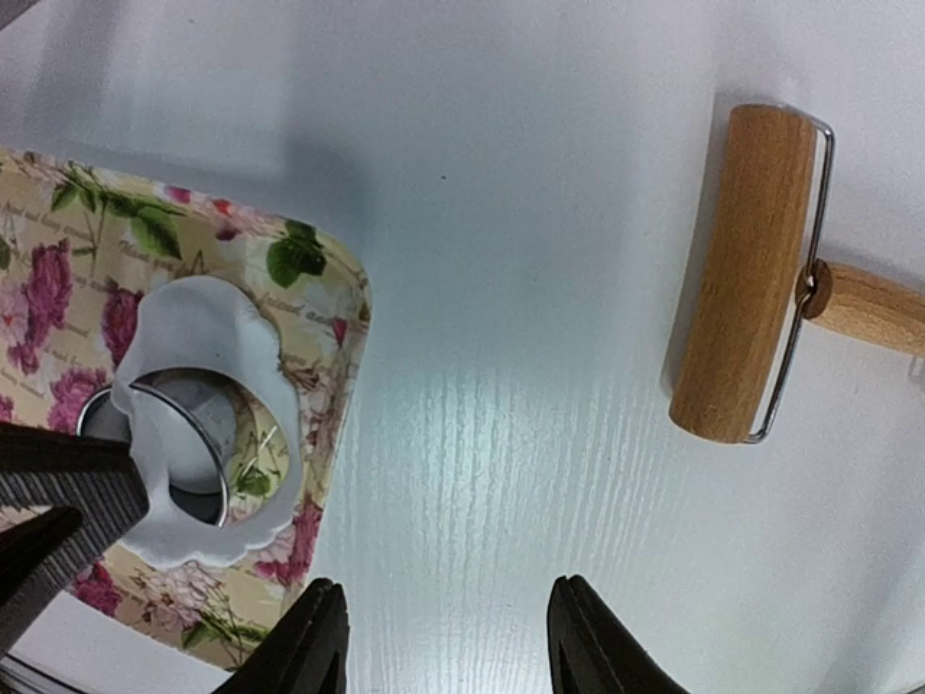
1. What is the fingertip distance to the floral board at (91, 237)?
0.176m
2. find the forward offset of the roller at (753, 273) from the fingertips along the gripper's axis
0.062m
3. Compared with the jaws, is the roller at (753, 273) on the left or the right?
right
